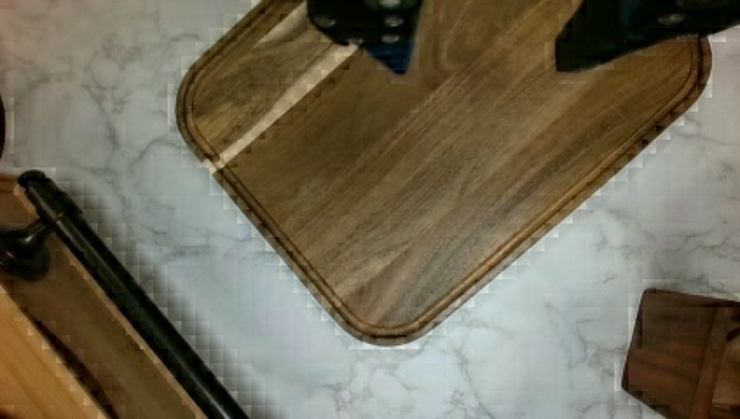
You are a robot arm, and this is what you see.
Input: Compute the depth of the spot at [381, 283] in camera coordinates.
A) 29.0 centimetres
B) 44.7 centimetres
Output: B) 44.7 centimetres
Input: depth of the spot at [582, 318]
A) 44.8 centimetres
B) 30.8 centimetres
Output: A) 44.8 centimetres
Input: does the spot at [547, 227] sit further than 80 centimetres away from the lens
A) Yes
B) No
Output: B) No
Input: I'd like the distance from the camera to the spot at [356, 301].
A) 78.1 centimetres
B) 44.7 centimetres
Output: B) 44.7 centimetres
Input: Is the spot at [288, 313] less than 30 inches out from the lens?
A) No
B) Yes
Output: B) Yes
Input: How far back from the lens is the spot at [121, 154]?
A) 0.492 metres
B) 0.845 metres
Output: A) 0.492 metres
